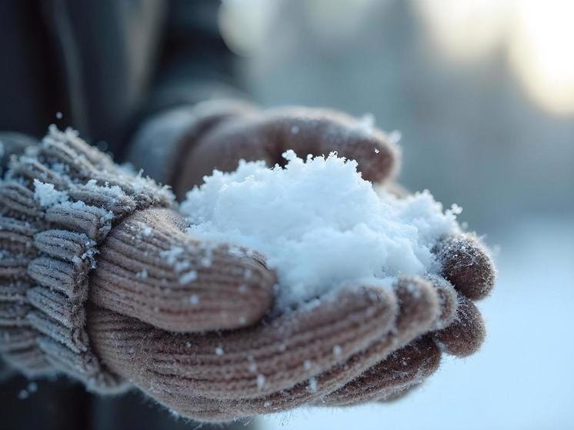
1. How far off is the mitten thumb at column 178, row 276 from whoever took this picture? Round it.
0.34 m or so.
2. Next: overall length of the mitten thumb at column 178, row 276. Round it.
close to 0.08 m
